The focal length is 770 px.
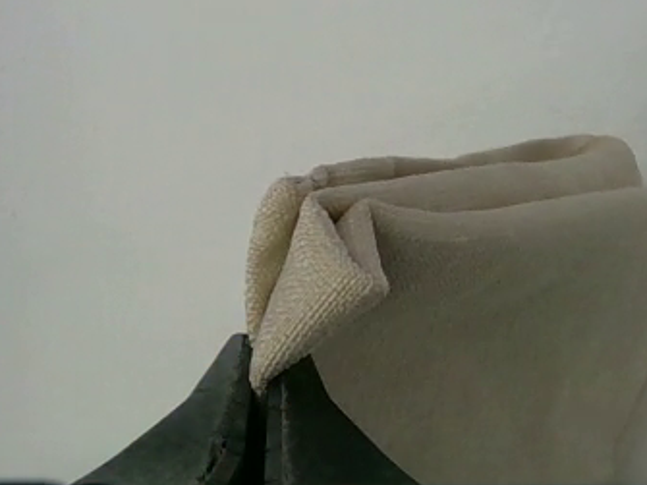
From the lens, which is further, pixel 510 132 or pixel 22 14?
pixel 22 14

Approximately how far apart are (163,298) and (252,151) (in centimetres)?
12.9

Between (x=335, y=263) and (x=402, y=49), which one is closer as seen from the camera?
(x=335, y=263)

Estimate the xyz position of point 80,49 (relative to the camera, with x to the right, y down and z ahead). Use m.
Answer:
(-0.220, -0.174, 0.682)

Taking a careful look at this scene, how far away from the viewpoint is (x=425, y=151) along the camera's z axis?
43.2cm

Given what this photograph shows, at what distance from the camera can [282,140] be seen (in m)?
0.50

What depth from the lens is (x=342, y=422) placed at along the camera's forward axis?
0.10 metres

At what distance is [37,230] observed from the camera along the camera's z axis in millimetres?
681

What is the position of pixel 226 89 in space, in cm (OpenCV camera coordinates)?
(-6.9, -10.9, 54.5)

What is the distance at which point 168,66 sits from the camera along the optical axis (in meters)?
0.59

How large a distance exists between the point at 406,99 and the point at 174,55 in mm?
227

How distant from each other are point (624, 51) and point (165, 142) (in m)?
0.34

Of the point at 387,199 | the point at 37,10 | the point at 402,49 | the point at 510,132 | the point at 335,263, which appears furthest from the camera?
the point at 37,10

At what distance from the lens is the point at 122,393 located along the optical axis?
0.57m

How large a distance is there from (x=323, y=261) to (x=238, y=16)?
1.510 ft

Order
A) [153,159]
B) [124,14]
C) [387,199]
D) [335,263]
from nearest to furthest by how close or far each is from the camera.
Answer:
1. [335,263]
2. [387,199]
3. [153,159]
4. [124,14]

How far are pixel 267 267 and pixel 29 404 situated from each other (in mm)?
585

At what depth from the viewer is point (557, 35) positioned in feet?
1.28

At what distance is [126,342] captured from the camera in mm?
576

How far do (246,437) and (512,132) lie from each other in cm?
33.3

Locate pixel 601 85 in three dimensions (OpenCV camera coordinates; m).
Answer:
(0.134, -0.075, 0.373)

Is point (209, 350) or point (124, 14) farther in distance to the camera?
point (124, 14)

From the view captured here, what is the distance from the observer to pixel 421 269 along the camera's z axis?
0.18 meters
